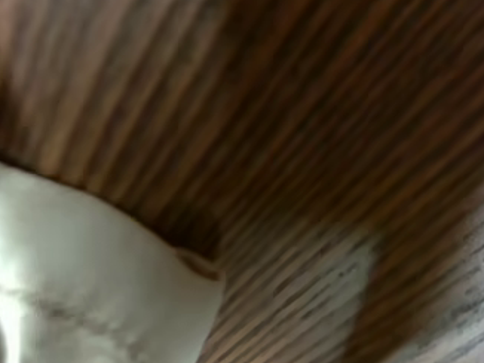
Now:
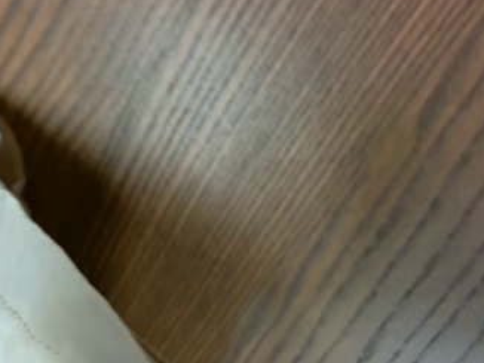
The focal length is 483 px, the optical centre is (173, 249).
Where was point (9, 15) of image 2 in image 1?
out of view
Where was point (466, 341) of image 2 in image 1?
out of view
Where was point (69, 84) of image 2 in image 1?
out of view
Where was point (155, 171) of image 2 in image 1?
out of view
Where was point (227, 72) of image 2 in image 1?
out of view
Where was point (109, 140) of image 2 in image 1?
out of view
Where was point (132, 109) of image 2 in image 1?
out of view
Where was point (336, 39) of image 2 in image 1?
out of view
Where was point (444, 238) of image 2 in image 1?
out of view
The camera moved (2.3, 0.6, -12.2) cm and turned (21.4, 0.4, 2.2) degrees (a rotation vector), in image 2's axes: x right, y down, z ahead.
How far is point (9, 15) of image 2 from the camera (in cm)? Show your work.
Match in image 1: out of view, so can't triangulate
Depth ≈ 19.4 cm
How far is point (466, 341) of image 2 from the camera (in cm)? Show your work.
Match in image 1: out of view, so can't triangulate
Depth ≈ 18.2 cm
